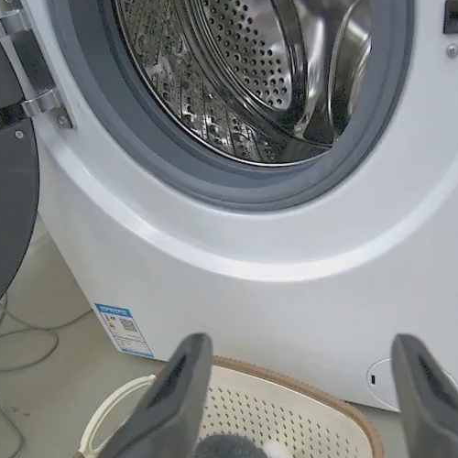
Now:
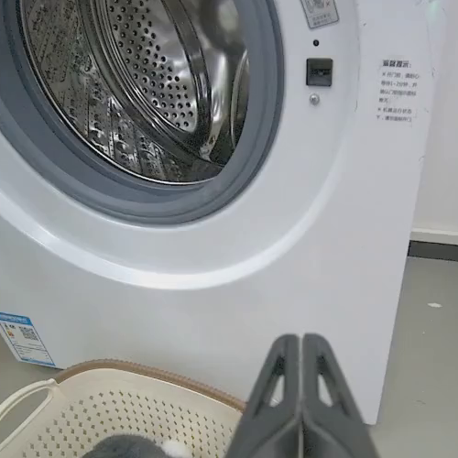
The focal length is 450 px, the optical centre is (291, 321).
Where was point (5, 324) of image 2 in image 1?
[106, 316]
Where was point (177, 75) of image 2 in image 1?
[270, 49]
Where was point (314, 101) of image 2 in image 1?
[452, 52]
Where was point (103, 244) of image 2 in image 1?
[201, 234]
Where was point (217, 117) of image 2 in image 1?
[312, 92]
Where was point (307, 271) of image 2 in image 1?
[431, 260]
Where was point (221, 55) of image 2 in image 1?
[318, 21]
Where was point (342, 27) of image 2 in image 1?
out of view
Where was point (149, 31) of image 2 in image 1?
[241, 3]
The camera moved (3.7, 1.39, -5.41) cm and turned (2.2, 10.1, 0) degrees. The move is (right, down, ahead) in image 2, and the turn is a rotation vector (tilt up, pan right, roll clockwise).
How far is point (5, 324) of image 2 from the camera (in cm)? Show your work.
In image 1: (106, 316)
Lens distortion: small
Without the rotation = (106, 316) rotated by (-2.2, -10.1, 0) degrees = (5, 334)
Disparity in y = 334 - 324 = 10 px
Pixels from centre = 334 - 321 = 13 px
Depth = (focal length × move down - pixels from centre × move ahead) / disparity = (450 × 1.39 - 13 × (-5.41)) / 10 = (625.5 - (-70.33)) / 10 = 695.83 / 10 = 69.6 cm
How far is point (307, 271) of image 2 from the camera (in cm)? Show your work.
In image 1: (431, 260)
Lens distortion: small
Without the rotation = (431, 260) rotated by (-2.2, -10.1, 0) degrees = (347, 280)
Disparity in x = 347 - 307 = 40 px
Pixels from centre = 347 - 291 = 56 px
Depth = (focal length × move right - pixels from centre × move ahead) / disparity = (450 × 3.7 - 56 × (-5.41)) / 40 = (1665 - (-302.96)) / 40 = 1967.96 / 40 = 49.2 cm
